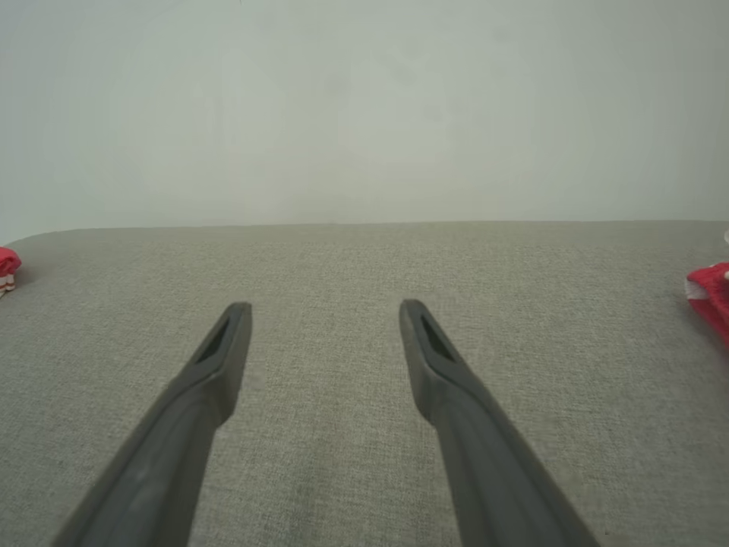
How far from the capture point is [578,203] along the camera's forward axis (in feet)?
1.690

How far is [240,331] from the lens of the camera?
9.4 cm

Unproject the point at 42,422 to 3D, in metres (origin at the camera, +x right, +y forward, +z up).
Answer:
(-0.191, 0.203, -0.088)

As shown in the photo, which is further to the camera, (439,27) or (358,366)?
(439,27)

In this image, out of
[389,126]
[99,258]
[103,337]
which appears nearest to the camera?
[103,337]

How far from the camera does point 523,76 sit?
450mm

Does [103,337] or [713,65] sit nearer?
[103,337]

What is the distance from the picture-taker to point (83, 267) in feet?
1.175

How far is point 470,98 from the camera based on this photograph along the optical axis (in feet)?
1.548

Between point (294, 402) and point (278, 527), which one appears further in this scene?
point (294, 402)

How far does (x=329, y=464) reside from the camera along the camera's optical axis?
0.175 metres

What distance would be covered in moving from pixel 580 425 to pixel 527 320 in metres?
0.075

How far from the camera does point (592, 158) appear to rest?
484 millimetres

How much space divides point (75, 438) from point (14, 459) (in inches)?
1.36

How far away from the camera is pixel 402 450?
7.03 inches

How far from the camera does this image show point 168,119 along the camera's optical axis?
1.792 feet

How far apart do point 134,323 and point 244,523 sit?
0.180m

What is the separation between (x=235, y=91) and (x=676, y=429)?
1.873 feet

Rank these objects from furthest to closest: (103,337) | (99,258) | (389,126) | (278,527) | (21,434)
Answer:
(389,126)
(99,258)
(103,337)
(21,434)
(278,527)

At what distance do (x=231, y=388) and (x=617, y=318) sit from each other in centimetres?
24.6

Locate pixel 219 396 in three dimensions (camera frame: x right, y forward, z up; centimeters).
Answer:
(-3.2, 8.0, -2.7)

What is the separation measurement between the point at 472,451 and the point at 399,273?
24.1cm

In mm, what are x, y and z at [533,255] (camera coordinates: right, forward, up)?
(138, 316, 15)
